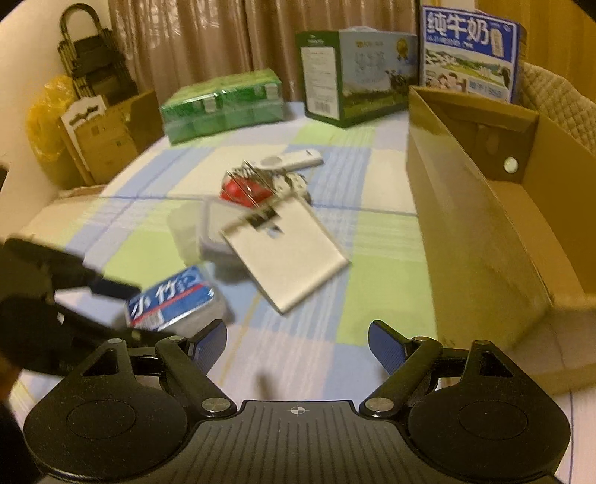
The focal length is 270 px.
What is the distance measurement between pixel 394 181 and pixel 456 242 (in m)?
0.220

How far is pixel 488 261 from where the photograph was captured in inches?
4.49

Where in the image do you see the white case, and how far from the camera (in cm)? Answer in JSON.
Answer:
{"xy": [216, 227], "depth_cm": 24.4}

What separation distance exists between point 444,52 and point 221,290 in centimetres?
62.4

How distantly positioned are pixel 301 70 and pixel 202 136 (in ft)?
0.846

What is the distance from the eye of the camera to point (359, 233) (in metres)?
0.292

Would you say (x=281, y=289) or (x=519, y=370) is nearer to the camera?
(x=519, y=370)

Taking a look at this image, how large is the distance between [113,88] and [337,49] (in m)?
1.768

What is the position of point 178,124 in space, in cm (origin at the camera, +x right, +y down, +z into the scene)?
(-25.7, -28.9, 51.2)

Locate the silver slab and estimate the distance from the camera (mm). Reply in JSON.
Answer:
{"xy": [287, 253], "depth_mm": 243}

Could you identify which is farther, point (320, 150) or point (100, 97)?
point (100, 97)

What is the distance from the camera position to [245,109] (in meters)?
0.520

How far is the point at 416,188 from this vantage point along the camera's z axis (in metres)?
0.303

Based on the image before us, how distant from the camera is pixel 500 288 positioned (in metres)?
0.101

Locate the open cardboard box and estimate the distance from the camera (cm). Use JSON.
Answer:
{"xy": [484, 231], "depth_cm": 11.9}

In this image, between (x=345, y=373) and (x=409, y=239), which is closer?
(x=345, y=373)

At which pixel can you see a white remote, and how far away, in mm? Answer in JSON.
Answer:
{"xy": [294, 159], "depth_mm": 394}

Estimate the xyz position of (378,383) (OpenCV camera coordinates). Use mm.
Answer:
(57, 88, 178)

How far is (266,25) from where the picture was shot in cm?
105.1

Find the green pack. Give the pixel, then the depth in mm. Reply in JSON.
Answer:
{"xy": [223, 104], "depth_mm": 503}

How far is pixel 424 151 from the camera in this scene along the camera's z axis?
9.61 inches

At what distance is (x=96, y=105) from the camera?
3.540 ft

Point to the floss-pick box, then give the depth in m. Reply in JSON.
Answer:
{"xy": [171, 298], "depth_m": 0.210}
